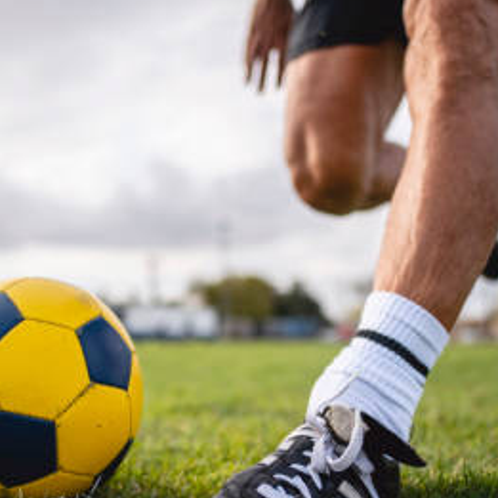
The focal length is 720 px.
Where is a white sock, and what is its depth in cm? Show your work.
Pixel: (384, 363)
Edges: (311, 416), (420, 308)
Apparent size = sqrt((420 - 311)**2 + (416 - 308)**2) = 153 px
Real size ~ 13.8 cm
Distance = focal length * real size / apparent size = 720 * 13.8 / 153 = 64.9 cm
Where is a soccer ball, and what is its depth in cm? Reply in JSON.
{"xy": [23, 392], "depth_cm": 71.2}
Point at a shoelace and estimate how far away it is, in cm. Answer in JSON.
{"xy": [317, 464], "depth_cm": 60.0}
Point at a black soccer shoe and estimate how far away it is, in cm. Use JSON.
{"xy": [306, 493], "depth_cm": 58.4}
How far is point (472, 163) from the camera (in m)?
0.644
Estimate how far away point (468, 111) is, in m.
0.658
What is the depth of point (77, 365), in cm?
74.0
